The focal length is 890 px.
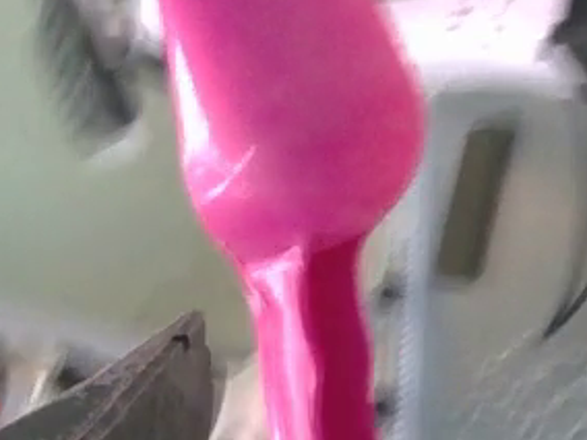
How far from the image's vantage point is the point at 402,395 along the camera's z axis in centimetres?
83.3

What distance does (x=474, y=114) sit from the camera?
2.794 ft

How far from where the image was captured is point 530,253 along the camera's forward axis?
27.42 inches

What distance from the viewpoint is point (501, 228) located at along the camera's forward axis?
0.748 m

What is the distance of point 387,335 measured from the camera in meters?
0.903

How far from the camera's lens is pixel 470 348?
74.2cm

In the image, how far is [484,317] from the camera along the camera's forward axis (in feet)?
2.418

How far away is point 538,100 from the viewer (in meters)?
0.752

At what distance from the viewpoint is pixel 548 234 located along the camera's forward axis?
68.3 cm
